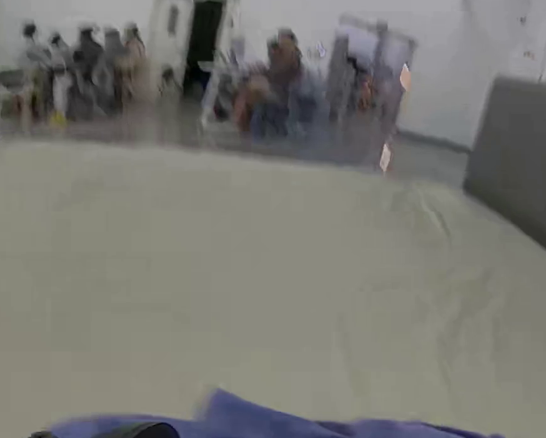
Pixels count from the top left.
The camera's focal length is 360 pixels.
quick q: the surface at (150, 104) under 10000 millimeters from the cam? yes
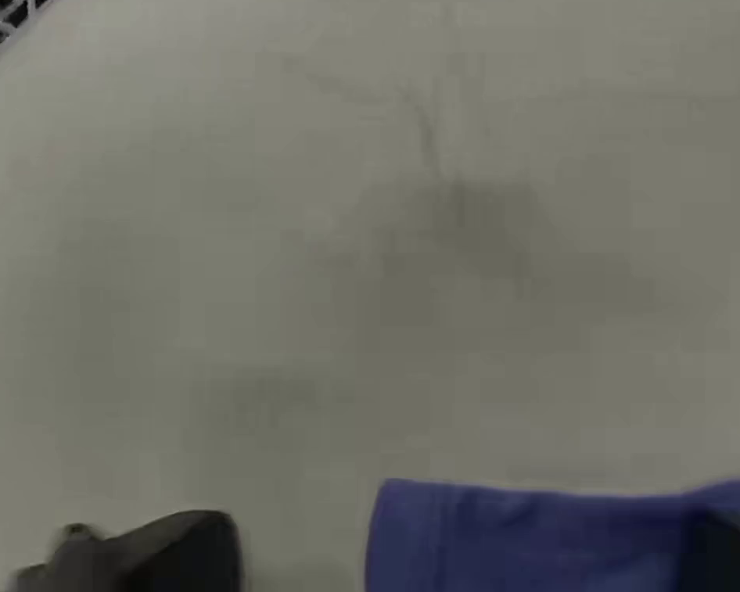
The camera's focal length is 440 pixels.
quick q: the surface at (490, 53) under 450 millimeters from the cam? yes
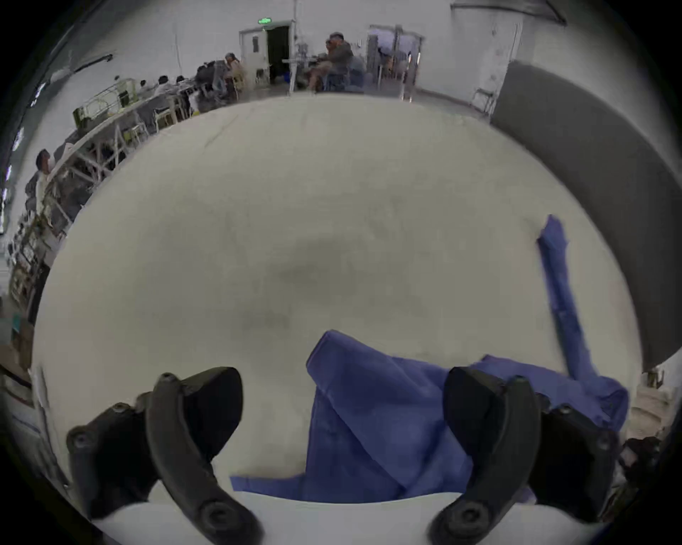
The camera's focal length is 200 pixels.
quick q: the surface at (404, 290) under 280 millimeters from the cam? yes
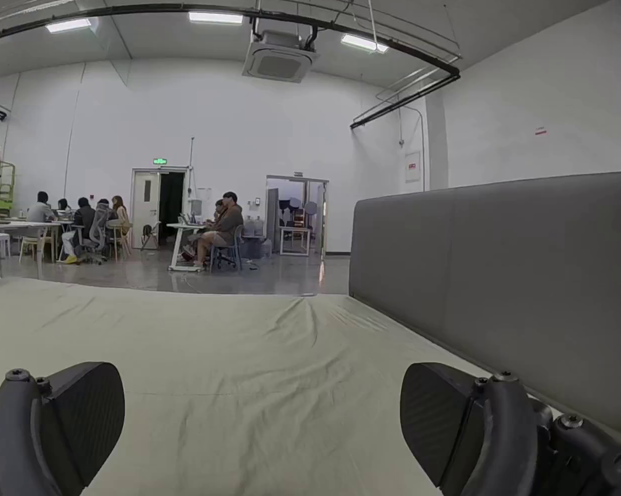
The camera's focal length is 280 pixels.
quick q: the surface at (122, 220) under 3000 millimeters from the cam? no
